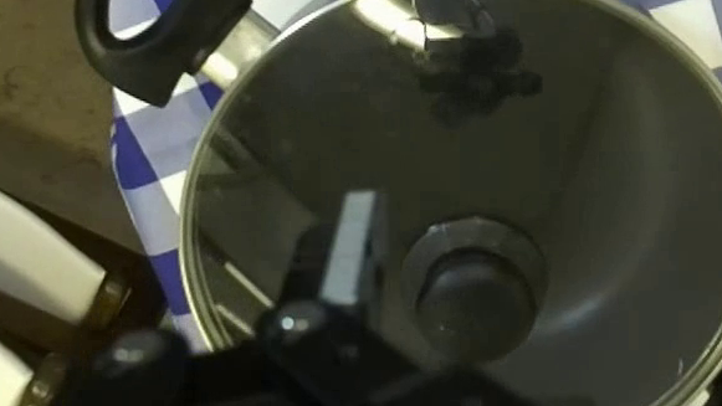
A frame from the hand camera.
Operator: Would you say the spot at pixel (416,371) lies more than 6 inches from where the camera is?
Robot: No
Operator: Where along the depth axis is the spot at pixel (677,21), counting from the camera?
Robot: 17.8 inches
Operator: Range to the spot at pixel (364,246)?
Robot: 5.3 inches
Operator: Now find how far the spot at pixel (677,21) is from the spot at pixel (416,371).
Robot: 15.8 inches
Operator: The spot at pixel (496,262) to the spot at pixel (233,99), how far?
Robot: 5.1 inches
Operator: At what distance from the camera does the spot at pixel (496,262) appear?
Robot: 14.0 inches
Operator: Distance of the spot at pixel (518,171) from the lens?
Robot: 15.1 inches
